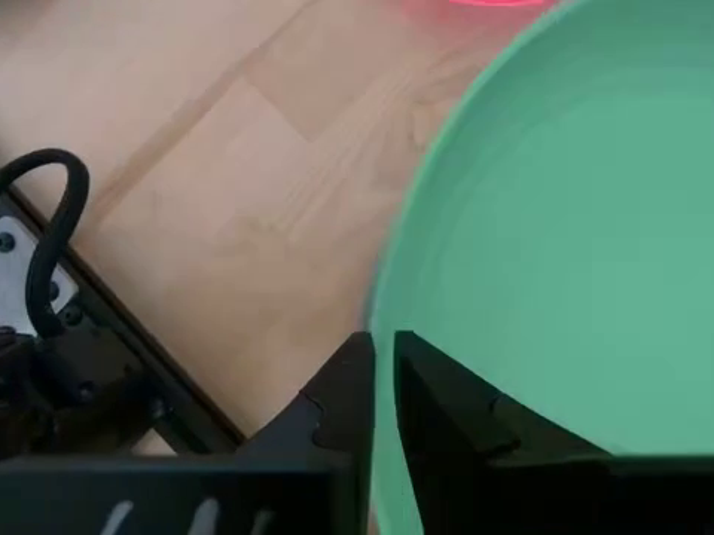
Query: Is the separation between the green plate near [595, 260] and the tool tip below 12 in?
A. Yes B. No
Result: A
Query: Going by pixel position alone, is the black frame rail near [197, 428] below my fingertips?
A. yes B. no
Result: A
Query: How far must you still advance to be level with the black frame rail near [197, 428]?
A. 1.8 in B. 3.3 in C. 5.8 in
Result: B
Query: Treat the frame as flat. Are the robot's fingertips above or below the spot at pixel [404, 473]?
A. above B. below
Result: A
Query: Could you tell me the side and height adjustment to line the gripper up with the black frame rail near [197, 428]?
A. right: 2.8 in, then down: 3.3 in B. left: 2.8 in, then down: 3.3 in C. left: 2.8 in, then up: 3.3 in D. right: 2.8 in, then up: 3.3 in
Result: B
